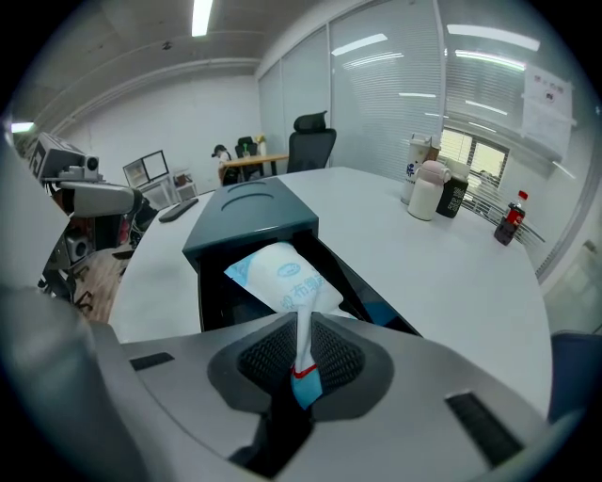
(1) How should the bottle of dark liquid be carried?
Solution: Upright, held firmly around its body.
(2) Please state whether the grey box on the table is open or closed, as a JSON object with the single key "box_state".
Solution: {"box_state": "open"}
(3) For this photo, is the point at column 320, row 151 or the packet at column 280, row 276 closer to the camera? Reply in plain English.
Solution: In the depth comparison of the point at column 320, row 151 and the packet at column 280, row 276, the closer one is the packet at column 280, row 276.
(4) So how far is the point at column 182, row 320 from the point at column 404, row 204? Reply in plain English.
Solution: The point at column 182, row 320 and the point at column 404, row 204 are 0.529 m apart.
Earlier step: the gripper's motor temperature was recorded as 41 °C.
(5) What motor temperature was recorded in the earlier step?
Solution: 41 °C
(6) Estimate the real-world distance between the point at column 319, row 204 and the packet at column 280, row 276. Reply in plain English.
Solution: The vector from the point at column 319, row 204 to the packet at column 280, row 276 has a length of 0.265 m.
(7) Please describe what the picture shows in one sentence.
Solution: A wide-angle view from a gripper shows a white table in an office, bearing a grey box, a white and blue packet and several bottles, with a black chair and a desk in the background.
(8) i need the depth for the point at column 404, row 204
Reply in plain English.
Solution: The range from the camera to the point at column 404, row 204 is 0.354 m.
